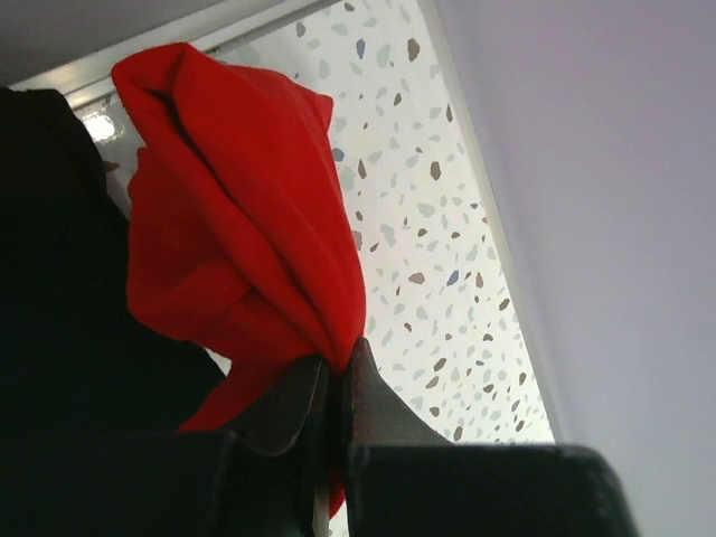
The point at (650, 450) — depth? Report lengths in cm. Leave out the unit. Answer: 56.1
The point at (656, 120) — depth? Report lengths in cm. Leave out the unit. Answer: 32.6
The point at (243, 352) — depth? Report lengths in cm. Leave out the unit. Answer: 12.6
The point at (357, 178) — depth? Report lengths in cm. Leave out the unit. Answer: 40.2
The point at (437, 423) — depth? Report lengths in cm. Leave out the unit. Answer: 53.1
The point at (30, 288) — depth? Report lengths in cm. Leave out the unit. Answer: 23.8
